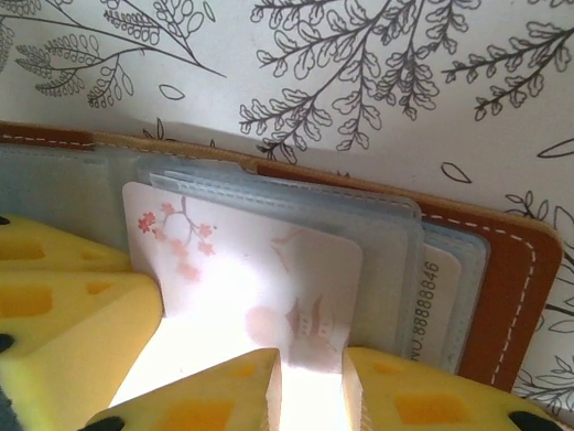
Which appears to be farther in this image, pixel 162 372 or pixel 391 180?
pixel 162 372

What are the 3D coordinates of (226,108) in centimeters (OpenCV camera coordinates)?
(-1.2, -2.2, 8.9)

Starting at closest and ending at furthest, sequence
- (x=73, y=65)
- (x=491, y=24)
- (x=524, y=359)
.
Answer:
(x=491, y=24) < (x=524, y=359) < (x=73, y=65)

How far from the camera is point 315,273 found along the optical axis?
0.085m

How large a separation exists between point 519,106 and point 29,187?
0.358ft

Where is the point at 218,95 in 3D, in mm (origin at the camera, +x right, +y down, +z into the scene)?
(-14, -25, 89)

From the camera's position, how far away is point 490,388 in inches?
2.71

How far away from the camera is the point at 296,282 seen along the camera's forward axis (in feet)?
0.288

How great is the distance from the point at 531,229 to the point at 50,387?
3.30 inches

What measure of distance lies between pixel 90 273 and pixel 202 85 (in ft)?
0.156

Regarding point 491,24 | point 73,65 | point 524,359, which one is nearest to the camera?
point 491,24

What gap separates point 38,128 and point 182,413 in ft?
0.243

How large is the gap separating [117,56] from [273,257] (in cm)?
5.7

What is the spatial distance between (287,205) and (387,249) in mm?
20

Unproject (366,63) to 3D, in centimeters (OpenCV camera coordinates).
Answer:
(1.4, -2.6, 7.2)

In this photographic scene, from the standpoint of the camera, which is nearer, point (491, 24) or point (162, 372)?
point (491, 24)

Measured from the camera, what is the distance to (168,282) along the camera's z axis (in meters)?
0.103

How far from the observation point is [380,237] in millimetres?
76

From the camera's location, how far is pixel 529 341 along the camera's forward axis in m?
0.076

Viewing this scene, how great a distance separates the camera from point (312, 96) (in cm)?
7.9

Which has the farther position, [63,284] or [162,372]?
[162,372]

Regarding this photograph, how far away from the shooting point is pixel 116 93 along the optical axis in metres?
0.101

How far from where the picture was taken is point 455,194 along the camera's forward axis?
0.075 m
